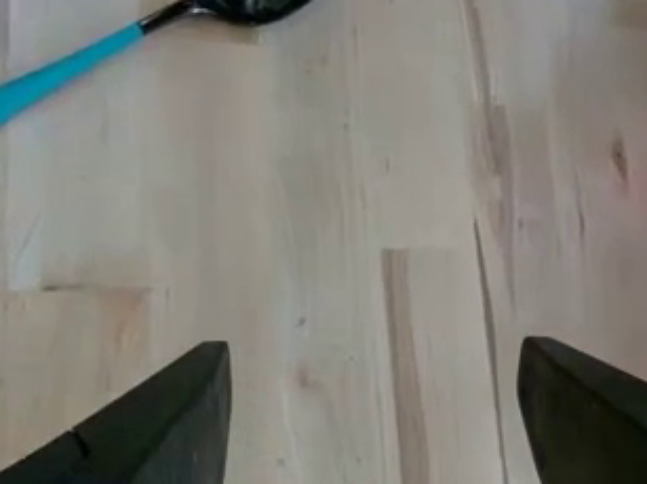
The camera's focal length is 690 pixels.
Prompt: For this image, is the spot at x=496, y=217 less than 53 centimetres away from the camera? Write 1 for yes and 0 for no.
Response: 1

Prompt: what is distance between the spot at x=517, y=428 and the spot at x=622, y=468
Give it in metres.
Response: Looks like 0.200 metres.

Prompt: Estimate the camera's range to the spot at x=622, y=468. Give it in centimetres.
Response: The spot at x=622, y=468 sits about 8.2 centimetres away.

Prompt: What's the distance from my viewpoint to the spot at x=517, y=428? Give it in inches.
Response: I'd estimate 10.7 inches.

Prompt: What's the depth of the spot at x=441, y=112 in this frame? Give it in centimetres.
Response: It's 29.1 centimetres away.

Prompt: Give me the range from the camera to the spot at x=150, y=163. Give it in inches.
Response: Depth: 9.6 inches.

